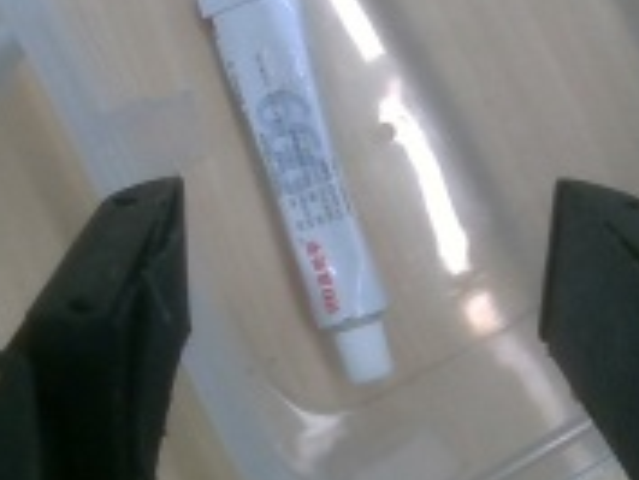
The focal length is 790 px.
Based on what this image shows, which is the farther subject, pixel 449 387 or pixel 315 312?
pixel 449 387

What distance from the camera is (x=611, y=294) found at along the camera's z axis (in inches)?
3.50

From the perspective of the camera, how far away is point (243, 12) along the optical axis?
232 millimetres

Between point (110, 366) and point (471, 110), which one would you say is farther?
point (471, 110)

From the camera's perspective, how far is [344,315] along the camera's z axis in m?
0.223

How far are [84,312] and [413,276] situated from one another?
18.3cm

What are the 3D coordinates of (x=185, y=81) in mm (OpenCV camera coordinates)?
(-42, -50, 243)

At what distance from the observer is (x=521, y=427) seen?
0.251 metres

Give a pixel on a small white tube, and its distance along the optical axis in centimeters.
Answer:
[294,164], 22.8 centimeters

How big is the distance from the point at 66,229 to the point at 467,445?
14.1 cm

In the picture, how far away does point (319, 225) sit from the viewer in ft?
0.742

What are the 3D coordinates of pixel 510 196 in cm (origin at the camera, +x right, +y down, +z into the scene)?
(6.1, -1.4, 25.2)

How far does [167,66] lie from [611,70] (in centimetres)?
14.4

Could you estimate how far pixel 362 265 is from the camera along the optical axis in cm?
22.6

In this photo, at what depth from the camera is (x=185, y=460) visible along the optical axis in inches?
9.52

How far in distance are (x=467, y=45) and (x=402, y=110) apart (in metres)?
0.031

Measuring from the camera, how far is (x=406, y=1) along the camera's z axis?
250mm

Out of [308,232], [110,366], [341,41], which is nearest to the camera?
[110,366]
